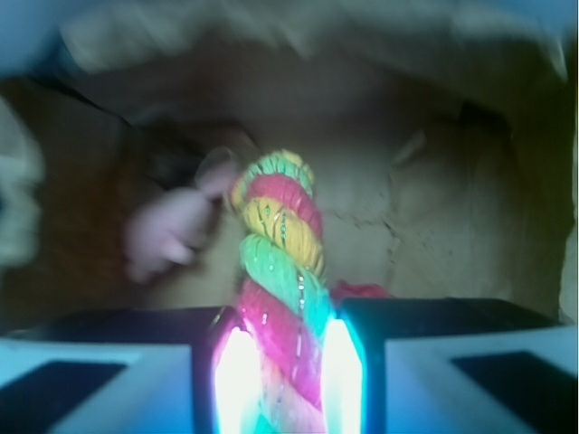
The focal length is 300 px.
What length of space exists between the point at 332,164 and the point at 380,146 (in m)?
0.04

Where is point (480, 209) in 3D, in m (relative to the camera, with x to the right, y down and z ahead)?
(0.147, -0.008, 0.206)

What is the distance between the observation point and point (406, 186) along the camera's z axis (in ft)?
0.71

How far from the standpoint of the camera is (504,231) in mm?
201

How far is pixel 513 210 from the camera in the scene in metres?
0.20

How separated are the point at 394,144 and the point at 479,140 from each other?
0.193 ft

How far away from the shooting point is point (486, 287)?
20.1 centimetres

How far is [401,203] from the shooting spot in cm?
21.9

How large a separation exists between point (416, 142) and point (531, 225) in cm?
9.8

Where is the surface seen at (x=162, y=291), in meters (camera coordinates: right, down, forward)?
(-0.087, 0.055, 0.229)

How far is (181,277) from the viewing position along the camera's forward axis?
9.03 inches

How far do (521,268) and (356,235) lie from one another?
0.380 ft

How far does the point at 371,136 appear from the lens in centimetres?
21.8

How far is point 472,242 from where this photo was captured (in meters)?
0.21

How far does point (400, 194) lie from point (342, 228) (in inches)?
1.93

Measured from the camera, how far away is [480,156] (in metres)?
0.20

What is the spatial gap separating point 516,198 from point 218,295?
226 millimetres

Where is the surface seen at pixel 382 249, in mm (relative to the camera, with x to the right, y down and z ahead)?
(79, 21, 220)
